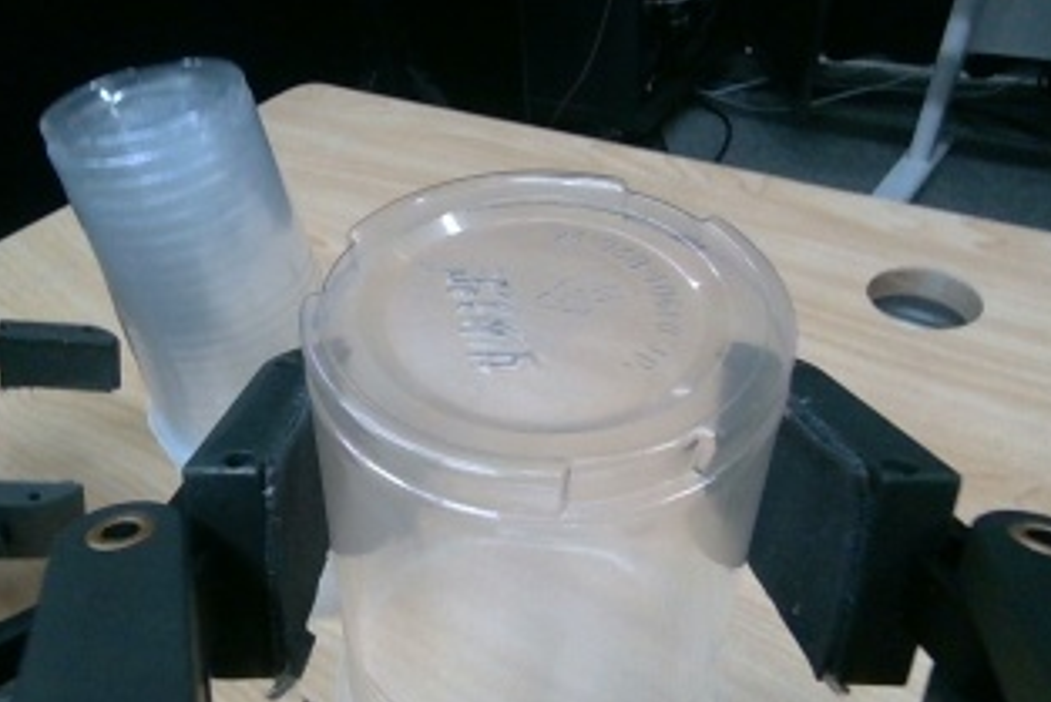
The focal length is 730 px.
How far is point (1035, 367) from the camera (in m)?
0.315
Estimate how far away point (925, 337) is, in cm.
33.6
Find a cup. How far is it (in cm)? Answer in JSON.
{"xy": [156, 139], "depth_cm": 17.3}
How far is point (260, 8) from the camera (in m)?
1.349
